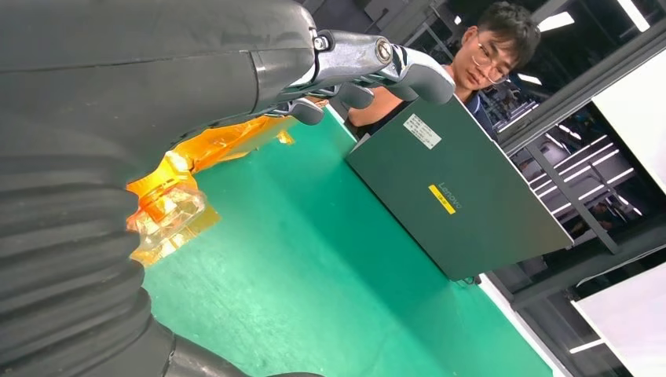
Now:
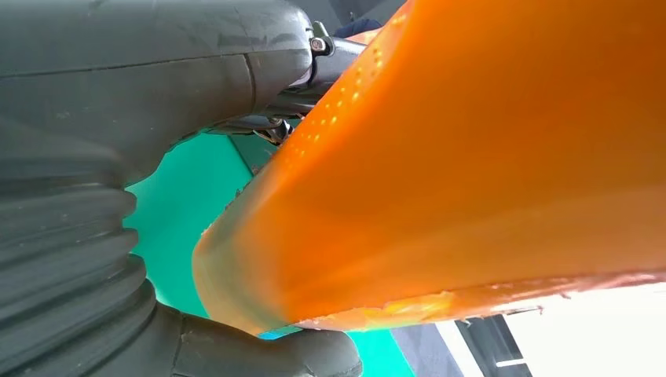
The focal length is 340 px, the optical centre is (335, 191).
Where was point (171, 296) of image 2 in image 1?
[387, 298]
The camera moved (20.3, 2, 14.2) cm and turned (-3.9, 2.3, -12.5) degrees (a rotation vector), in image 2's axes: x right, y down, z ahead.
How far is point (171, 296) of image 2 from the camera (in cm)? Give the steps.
Same point in image 1: (387, 298)
Lens distortion: small
Corrected for the turn = (387, 298) rotated by (3.9, -2.3, 12.5) degrees = (351, 280)
Parallax in x = 351 - 171 = 180 px
Pixels from centre = 351 - 335 = 16 px
Depth = (focal length * move right - pixels from centre * move ahead) / parallax = (340 * 20.3 - 16 * 14.2) / 180 = (6902 - 227.2) / 180 = 6674.8 / 180 = 37.1 cm
